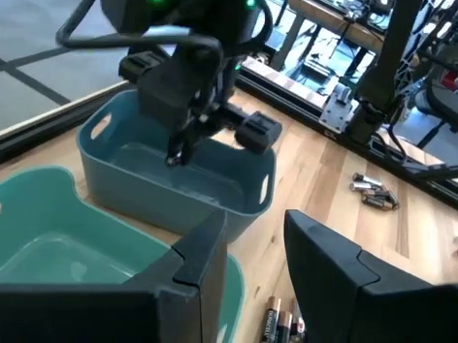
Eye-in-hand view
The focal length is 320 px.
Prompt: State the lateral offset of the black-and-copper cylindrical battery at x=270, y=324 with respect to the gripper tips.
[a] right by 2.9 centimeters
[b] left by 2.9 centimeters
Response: [a]

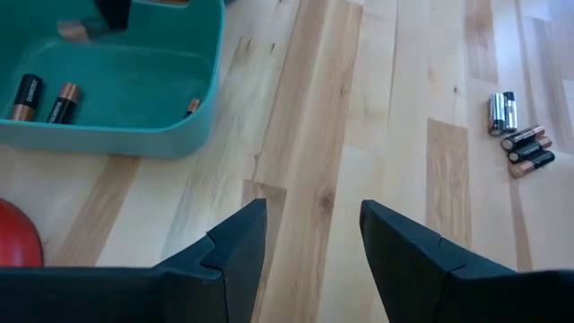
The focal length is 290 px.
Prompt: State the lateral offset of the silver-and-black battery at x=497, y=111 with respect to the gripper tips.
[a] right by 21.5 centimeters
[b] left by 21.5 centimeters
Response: [a]

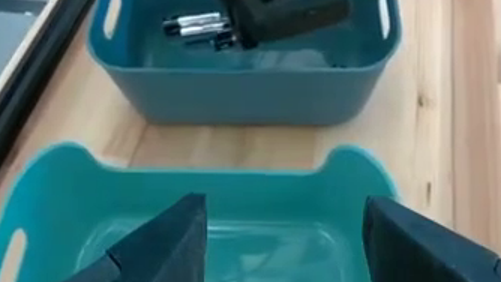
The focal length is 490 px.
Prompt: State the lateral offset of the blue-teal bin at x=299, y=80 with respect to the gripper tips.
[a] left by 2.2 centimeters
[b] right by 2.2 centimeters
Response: [b]

